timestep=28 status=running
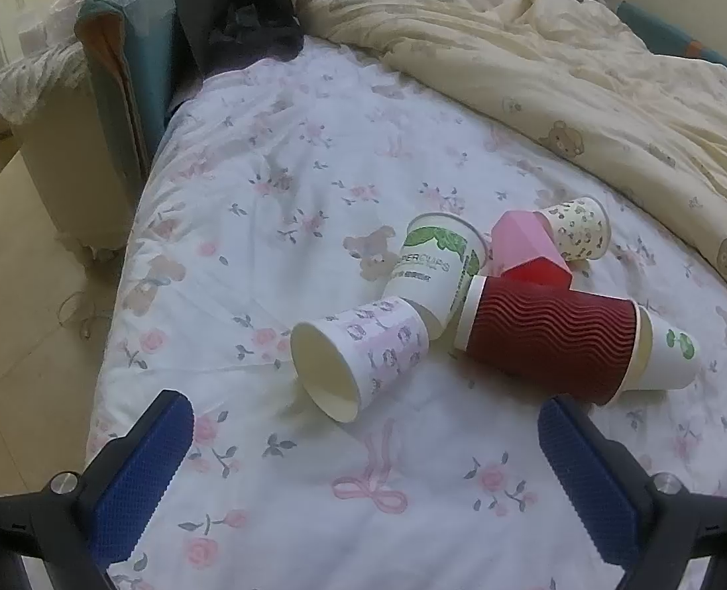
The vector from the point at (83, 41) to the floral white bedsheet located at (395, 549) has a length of 55.9 centimetres.
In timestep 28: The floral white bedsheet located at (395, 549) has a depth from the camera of 21.0 centimetres.
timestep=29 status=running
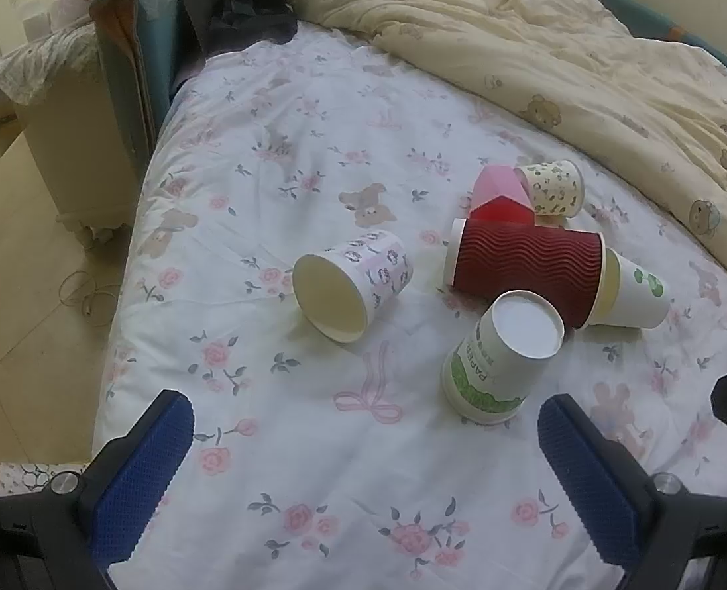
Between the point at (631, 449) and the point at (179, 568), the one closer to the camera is the point at (179, 568).
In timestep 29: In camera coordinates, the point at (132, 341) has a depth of 26.4 centimetres.
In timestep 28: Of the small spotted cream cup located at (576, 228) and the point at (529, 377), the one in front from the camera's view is the point at (529, 377).
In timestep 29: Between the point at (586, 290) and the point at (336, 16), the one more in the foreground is the point at (586, 290).
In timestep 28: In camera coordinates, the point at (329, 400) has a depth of 26.2 centimetres.
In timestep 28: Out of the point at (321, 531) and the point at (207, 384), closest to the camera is the point at (321, 531).
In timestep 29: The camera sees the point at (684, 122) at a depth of 53.6 centimetres.
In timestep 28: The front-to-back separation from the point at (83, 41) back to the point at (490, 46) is 29.0 centimetres.
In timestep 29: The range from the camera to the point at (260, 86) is 53.0 centimetres.
